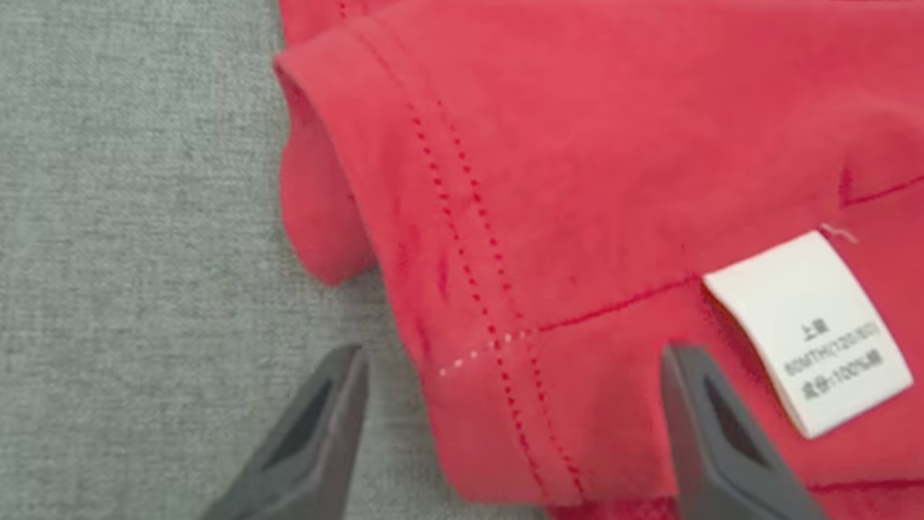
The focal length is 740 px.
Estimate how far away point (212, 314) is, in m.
0.120
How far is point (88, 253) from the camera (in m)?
0.120
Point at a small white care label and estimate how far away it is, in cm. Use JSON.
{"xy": [786, 291], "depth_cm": 12.4}
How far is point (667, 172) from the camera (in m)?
0.125
